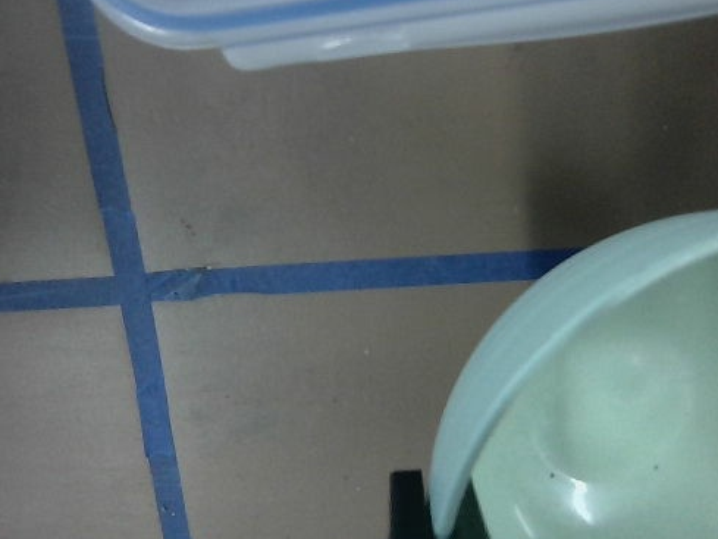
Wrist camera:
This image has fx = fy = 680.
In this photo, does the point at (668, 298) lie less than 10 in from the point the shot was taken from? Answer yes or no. Yes
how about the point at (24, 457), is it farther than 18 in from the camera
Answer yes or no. No
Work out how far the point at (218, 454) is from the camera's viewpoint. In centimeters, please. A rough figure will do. The depth is 24 cm.
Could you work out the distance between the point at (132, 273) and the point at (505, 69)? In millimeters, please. It comes to 132 mm.
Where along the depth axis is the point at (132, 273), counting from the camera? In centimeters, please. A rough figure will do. It's 22 cm away.
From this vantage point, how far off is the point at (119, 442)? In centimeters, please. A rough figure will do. Roughly 24 cm from the viewpoint.
